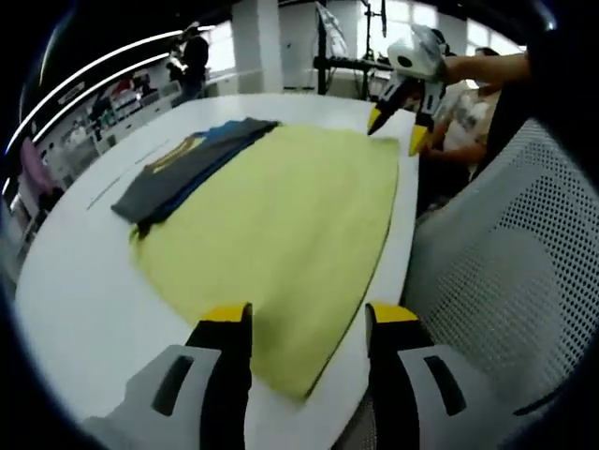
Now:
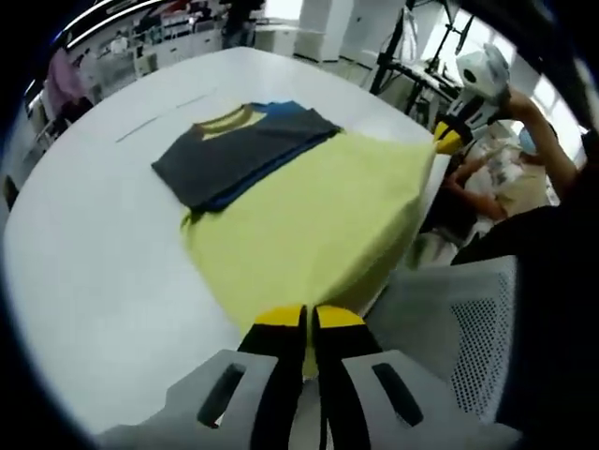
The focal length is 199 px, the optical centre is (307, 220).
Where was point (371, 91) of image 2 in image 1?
[317, 94]
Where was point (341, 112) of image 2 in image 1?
[290, 115]
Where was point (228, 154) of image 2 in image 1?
[181, 177]
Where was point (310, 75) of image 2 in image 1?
[253, 100]
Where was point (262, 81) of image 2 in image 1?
[209, 117]
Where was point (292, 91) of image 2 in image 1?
[238, 115]
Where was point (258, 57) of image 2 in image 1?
[203, 103]
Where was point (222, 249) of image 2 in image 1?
[180, 268]
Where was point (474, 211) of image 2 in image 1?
[461, 168]
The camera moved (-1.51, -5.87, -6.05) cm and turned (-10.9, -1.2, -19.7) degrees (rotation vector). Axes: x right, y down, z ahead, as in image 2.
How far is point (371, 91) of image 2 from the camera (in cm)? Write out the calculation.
Same point in image 1: (317, 94)
Lens distortion: too large to triangulate
Estimated depth: about 73.2 cm
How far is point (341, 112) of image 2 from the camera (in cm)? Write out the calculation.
Same point in image 1: (290, 115)
Lens distortion: too large to triangulate
Estimated depth: about 43.2 cm
